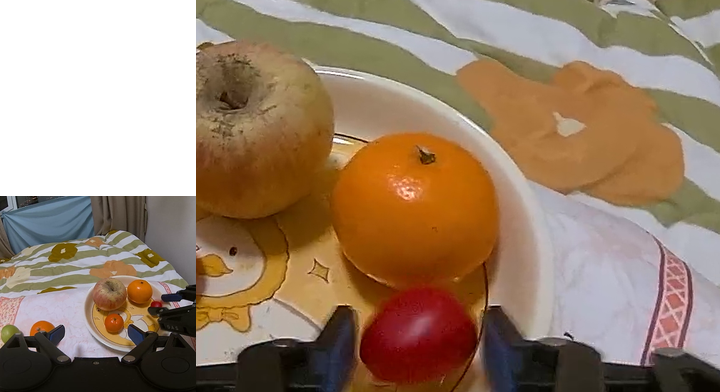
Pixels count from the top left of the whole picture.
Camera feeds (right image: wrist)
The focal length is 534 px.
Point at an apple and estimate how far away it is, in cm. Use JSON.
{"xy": [243, 129], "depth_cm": 17.7}
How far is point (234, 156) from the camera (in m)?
0.176
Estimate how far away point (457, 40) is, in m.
0.676
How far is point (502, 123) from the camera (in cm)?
56.8
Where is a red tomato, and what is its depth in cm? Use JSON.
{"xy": [419, 336], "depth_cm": 13.9}
